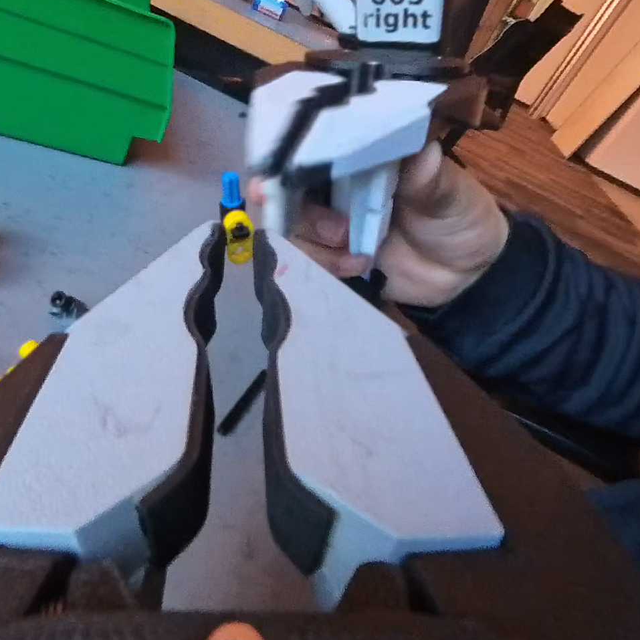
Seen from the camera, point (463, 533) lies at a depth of 70 millimeters.
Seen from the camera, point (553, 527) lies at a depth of 72 millimeters.
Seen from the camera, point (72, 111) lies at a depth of 308 millimeters.
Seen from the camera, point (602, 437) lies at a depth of 396 millimeters.
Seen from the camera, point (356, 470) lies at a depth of 75 millimeters.
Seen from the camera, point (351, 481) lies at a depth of 73 millimeters.
